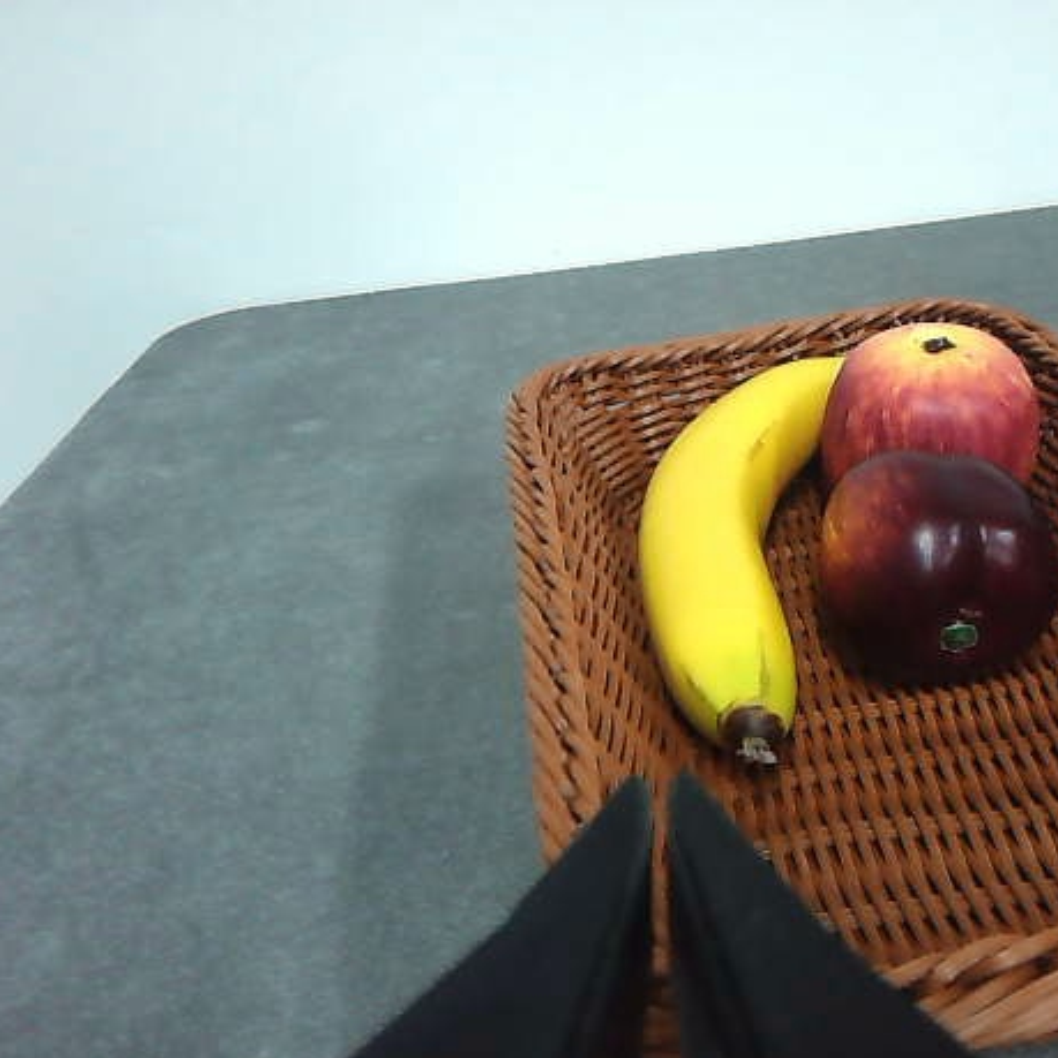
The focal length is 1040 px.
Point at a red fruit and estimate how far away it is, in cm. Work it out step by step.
Location: (932, 399)
Opposite edges: (828, 402), (1038, 402)
Apparent span = 1038 - 828 = 210 px
Real span ≈ 6.4 cm
Distance from the camera = focal length × real span / apparent span = 1040 × 6.4 / 210 = 31.7 cm
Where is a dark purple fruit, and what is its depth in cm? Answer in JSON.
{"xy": [941, 561], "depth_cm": 27.0}
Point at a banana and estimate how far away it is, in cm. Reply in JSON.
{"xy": [713, 556], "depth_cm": 29.1}
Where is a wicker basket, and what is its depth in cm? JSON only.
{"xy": [600, 694], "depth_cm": 24.2}
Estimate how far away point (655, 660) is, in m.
0.30
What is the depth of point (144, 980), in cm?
25.0
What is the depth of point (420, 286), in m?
0.70
